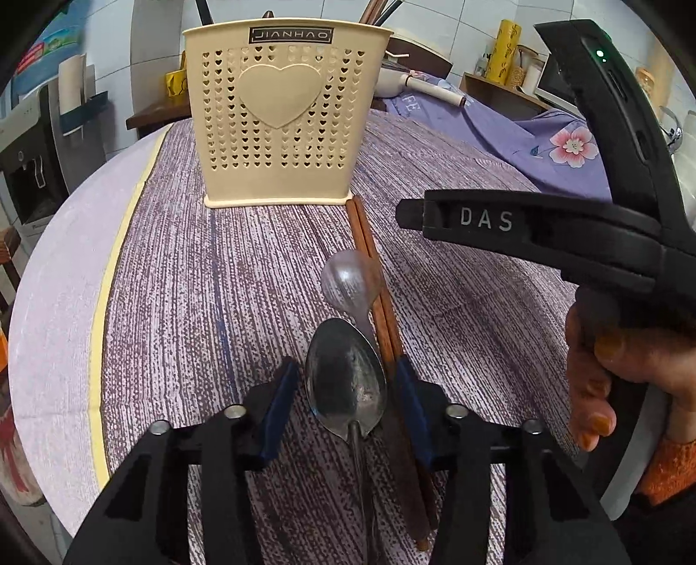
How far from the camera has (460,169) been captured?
0.34 metres

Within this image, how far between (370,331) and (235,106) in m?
0.18

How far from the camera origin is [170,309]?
13.7cm

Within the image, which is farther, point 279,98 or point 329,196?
point 329,196

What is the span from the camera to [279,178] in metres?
0.20

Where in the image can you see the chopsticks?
(370, 248)

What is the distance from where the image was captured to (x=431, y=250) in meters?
0.20

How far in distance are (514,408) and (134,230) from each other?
1.035 feet

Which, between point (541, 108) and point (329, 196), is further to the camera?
point (541, 108)

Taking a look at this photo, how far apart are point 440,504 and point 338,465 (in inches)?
2.16

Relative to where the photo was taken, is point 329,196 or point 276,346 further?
point 329,196

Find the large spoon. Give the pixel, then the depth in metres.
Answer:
(346, 383), 0.112 metres

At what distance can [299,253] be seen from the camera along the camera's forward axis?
181mm

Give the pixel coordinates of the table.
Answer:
[183, 278]

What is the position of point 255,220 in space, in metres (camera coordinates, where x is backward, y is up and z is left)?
(-0.197, 0.057, 0.072)

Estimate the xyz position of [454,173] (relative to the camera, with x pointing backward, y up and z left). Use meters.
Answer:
(-0.324, 0.166, -0.149)

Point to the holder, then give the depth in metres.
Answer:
(285, 113), 0.152 metres

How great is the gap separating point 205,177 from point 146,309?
11.5 cm

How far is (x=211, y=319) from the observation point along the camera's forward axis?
0.455ft

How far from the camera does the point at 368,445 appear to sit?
0.11 metres

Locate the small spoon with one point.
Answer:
[350, 285]

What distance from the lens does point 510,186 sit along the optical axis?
1.153 feet
